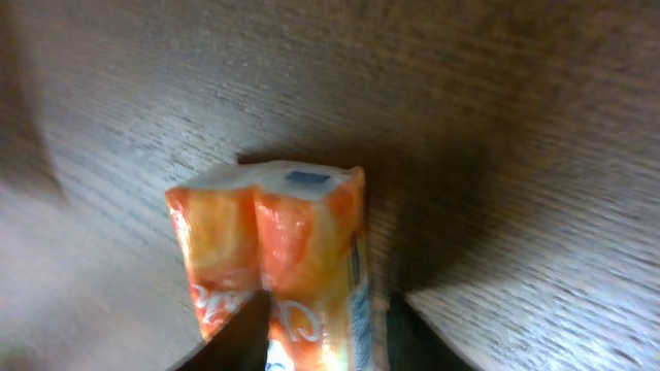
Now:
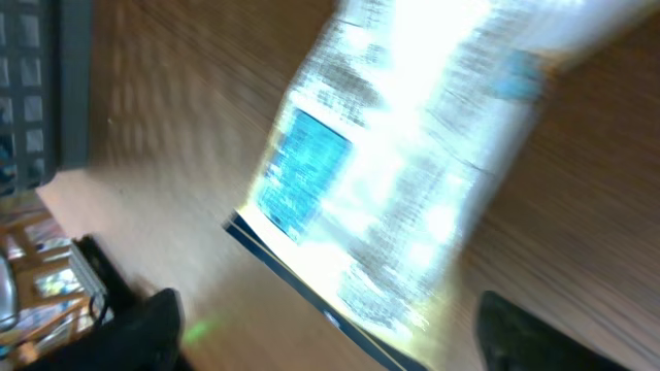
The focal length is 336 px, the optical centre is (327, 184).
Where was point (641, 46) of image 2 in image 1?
out of view
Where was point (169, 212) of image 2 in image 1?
out of view
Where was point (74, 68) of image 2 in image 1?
out of view
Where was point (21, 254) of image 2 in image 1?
out of view
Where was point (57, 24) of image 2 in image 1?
out of view
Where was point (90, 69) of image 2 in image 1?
out of view
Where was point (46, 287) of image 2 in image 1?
out of view
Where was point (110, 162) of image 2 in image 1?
out of view
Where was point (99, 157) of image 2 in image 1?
out of view
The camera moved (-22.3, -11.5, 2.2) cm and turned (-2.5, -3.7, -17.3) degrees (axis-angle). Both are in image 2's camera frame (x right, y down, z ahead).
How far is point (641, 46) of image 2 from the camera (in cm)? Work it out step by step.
In image 1: out of view, so can't triangulate
Estimated depth ≈ 11.9 cm
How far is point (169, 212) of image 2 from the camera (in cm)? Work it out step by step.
In image 1: out of view, so can't triangulate
Estimated depth ≈ 32.4 cm
